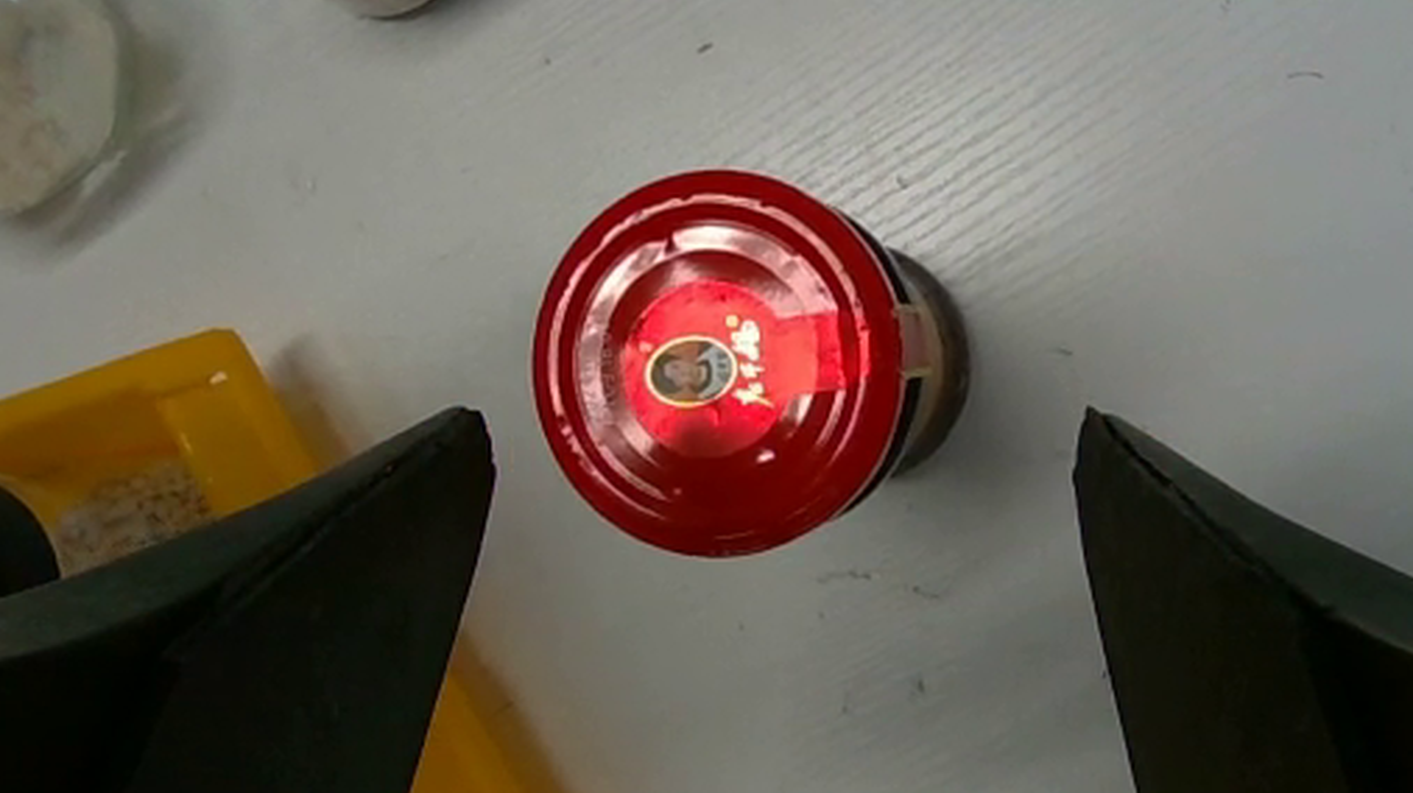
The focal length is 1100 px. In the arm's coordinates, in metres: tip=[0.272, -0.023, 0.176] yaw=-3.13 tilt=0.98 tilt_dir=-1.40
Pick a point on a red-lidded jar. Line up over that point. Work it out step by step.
Red-lidded jar: at (744, 361)
Where the gripper would land: (832, 431)
Error right in the image ≈ -0.015 m
Error up in the image ≈ 0.011 m
Image right, in the arm's axes = (cos(yaw), sin(yaw)) = (cos(-3.13), sin(-3.13)) = (-1.000, -0.012)
Image up, in the arm's axes = (-sin(yaw), cos(yaw)) = (0.012, -1.000)
Move = error right × image right + error up × image up = -0.015 × (-1.000, -0.012) + 0.011 × (0.012, -1.000) = (0.015, -0.011) m
Goal = tip + move = (0.272, -0.023) + (0.015, -0.011) = (0.287, -0.034) m
Length of the move = √(0.015² + (-0.011)²) = 0.019 m
Lined up to begin with (within 0.02 m)? 0.019 < 0.02, so yes
